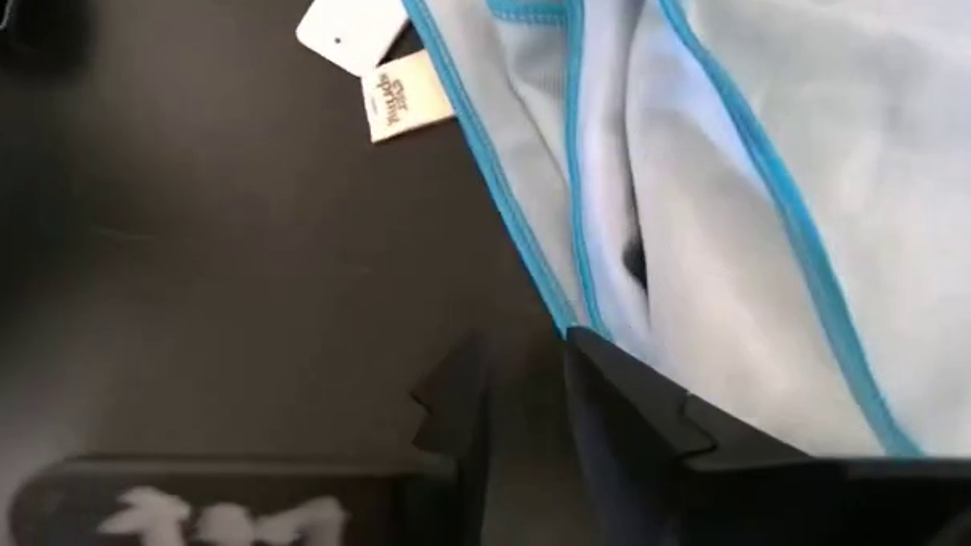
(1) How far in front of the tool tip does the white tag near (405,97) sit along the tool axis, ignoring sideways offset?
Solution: 3.3 inches
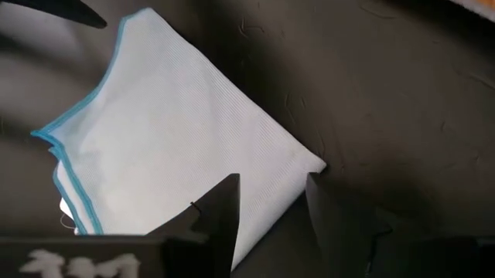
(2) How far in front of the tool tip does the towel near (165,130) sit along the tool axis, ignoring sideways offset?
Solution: 3.7 inches
